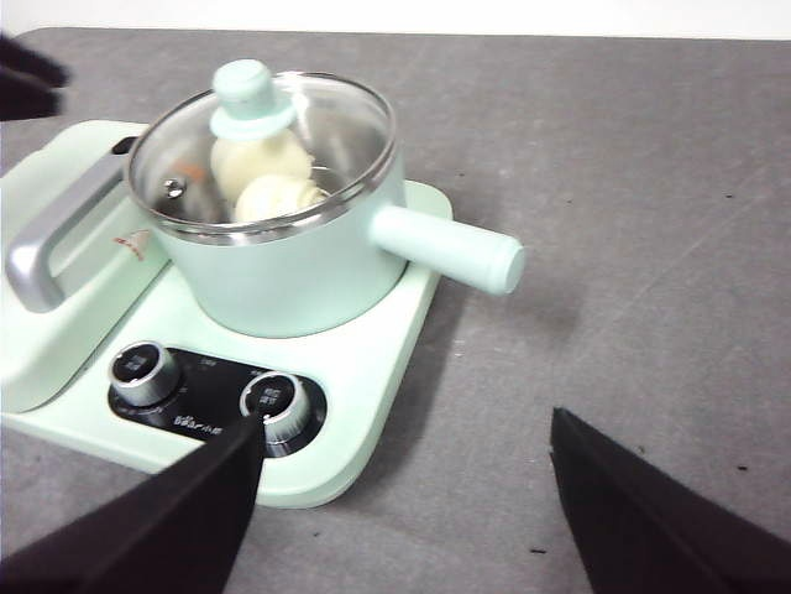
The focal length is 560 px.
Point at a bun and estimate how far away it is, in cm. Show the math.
Pixel: (266, 180)
Edges: (235, 205), (314, 185)
Size in pixels = sqrt((314 - 235)**2 + (205 - 185)**2) = 81 px
True size ~ 4.9 cm
Distance = focal length * true size / size in pixels = 560 * 4.9 / 81 = 33.9 cm
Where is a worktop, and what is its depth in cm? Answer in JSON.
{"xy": [644, 185], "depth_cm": 48.4}
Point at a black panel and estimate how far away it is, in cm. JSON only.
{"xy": [211, 402], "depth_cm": 31.4}
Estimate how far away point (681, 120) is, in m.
0.542
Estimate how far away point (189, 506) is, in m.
0.088
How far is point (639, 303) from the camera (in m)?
0.399
